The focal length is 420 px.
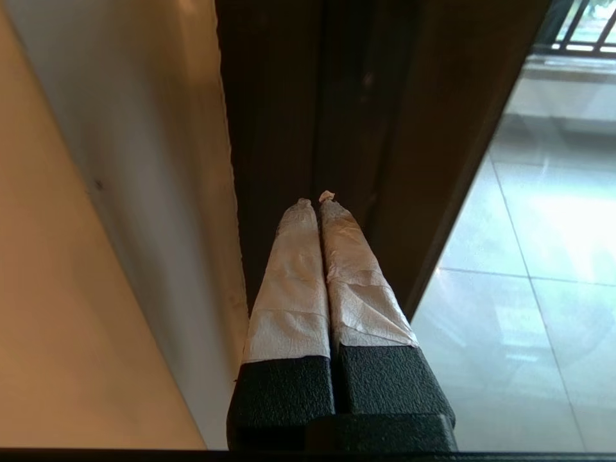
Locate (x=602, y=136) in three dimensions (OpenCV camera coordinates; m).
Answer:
(1.383, -0.446, 2.050)

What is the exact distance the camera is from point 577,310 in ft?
4.520

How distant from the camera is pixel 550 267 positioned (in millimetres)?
1503

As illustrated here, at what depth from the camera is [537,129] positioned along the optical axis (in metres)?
2.066

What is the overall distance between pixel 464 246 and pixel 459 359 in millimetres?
483

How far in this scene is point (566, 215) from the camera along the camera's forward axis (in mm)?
1691

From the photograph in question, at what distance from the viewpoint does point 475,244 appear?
5.106 feet

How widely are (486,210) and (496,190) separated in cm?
13.7

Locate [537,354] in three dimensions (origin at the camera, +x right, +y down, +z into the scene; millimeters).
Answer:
(667, 361, 1252)

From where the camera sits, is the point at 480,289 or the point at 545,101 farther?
the point at 545,101

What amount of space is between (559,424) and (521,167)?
1126mm

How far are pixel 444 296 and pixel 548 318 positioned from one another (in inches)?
12.90

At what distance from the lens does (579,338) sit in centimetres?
130.2

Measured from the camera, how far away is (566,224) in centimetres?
165.5

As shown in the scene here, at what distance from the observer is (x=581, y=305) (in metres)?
1.396

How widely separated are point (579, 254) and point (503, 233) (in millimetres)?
261

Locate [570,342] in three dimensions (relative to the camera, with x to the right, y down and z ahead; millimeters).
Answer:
(785, 334, 1292)

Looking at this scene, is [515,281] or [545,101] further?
[545,101]

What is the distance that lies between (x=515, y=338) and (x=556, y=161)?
1.007 m

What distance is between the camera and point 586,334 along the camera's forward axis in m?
1.316
